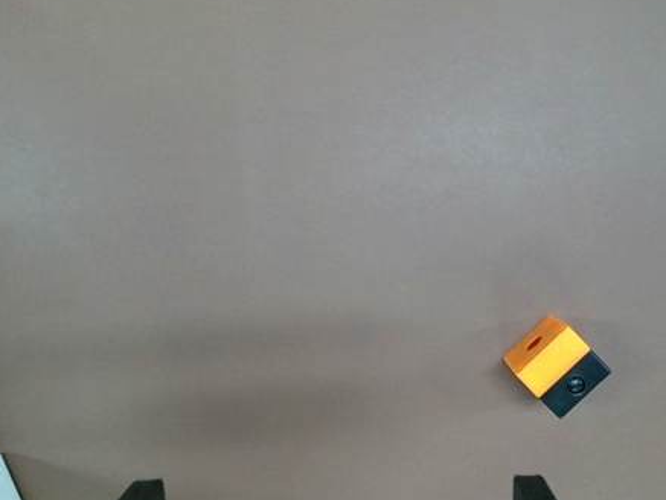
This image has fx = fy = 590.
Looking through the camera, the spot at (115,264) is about 0.675 meters away.
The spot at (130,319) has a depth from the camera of 0.677 meters.
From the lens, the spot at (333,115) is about 0.640 meters away.
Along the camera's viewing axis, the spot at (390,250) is 0.643 meters out.
